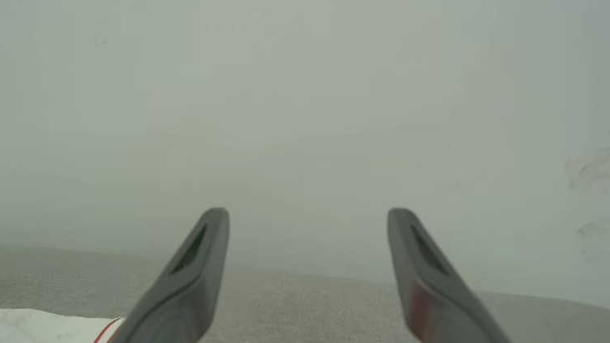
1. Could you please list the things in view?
Pale wall, grey surface, two gripper fingers, white cloth-like item with a red stripe
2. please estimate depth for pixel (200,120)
0.610m
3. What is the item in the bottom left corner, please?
A white, cloth-like item with a red stripe
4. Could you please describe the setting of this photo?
A rough grey surface lies in front of a plain, pale wall with a few faint marks.
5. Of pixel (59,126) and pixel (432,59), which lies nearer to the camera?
pixel (432,59)
